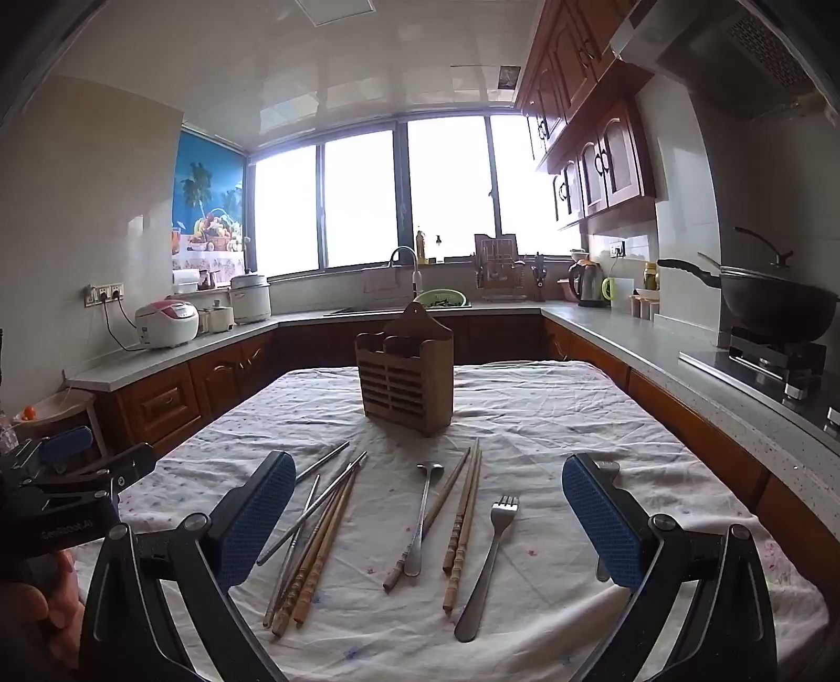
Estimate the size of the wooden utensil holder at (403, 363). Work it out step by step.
Real size ≈ 18.2 cm
Edge pixels: (403, 312), (406, 425)
Size in the image = √((406 - 403)² + (425 - 312)²) = 113 px
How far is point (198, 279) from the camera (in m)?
1.631
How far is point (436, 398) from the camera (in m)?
0.461
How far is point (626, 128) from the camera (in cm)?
77.6
